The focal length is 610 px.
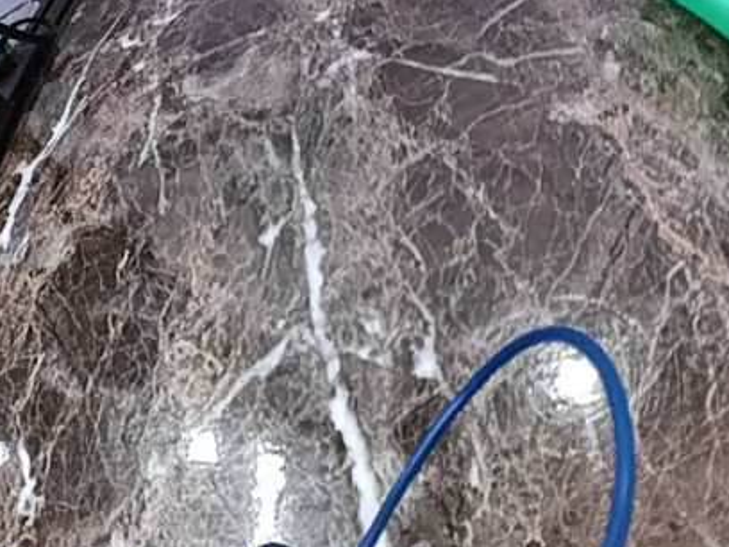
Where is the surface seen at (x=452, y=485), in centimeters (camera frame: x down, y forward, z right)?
(4.9, 13.5, 2.1)

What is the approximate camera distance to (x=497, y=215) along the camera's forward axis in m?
0.173

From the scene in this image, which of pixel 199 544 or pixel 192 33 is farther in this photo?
pixel 192 33

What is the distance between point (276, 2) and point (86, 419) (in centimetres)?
21.6

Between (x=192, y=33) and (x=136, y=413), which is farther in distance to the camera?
(x=192, y=33)

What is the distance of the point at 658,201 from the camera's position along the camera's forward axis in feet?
0.522

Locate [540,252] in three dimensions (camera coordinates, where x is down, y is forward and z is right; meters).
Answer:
(-0.006, 0.162, 0.048)

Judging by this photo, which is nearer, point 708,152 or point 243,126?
point 708,152

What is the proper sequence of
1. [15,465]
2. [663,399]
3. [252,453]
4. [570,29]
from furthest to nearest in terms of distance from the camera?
1. [570,29]
2. [15,465]
3. [252,453]
4. [663,399]

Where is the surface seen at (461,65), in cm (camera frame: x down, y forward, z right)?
(-7.6, 21.4, 3.6)

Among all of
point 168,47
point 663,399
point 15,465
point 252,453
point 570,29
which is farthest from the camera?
point 168,47

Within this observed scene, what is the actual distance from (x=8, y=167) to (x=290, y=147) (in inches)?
7.14

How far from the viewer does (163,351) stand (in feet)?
0.605

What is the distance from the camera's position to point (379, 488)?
0.461ft

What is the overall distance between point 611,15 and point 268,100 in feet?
0.455

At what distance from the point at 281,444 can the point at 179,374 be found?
43mm

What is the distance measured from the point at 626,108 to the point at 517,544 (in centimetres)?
13.5

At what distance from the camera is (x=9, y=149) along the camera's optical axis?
302 millimetres

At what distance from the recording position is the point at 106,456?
0.169m

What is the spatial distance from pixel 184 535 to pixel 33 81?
0.324 meters

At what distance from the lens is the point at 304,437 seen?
15.4 centimetres

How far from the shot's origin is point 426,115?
0.674ft

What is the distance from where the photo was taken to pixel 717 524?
0.111m
